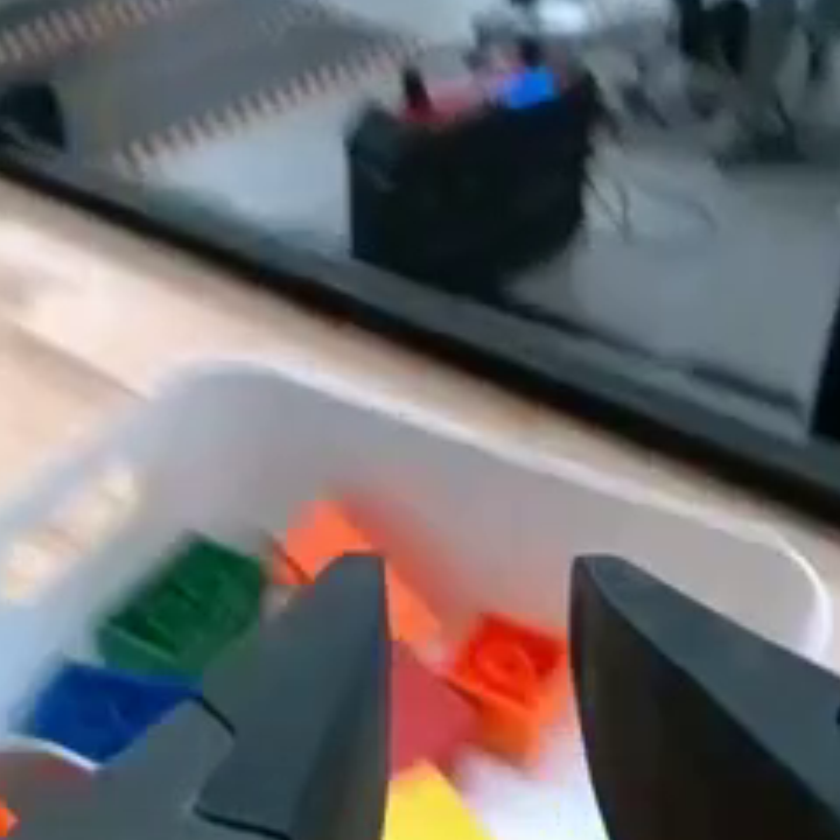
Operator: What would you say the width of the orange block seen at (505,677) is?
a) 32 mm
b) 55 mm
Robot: a
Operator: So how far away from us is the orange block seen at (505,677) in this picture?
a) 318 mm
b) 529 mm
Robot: a
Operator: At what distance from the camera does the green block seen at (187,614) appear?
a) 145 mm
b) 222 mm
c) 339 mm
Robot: c
